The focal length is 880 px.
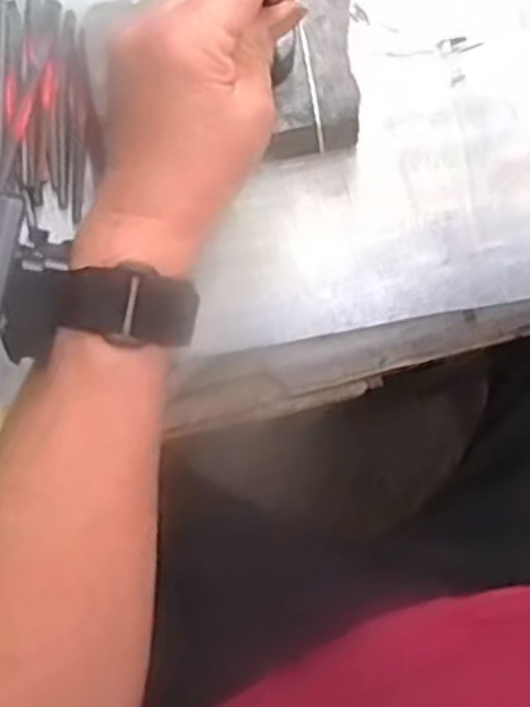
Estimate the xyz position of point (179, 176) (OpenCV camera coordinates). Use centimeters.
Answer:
(-3.0, -6.3, 30.3)

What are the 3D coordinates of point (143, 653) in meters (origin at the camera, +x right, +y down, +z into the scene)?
(-0.038, 0.091, 0.303)

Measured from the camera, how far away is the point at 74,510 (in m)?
0.29

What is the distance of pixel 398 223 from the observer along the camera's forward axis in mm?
400

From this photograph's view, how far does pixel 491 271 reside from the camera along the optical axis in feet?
1.29

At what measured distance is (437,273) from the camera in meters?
0.39

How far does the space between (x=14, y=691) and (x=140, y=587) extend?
0.05 meters

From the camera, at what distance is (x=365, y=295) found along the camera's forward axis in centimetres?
39.0

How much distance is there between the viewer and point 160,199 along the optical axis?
30.6 cm

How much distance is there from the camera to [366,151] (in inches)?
16.03

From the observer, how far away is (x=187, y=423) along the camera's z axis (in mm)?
408

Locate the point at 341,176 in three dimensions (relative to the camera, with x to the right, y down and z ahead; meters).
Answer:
(0.036, -0.085, 0.405)

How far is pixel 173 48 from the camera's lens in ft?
0.94

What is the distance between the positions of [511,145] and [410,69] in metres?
0.06

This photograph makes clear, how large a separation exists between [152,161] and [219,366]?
11.5 cm

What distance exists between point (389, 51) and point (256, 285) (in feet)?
0.46

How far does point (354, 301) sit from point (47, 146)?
161 millimetres
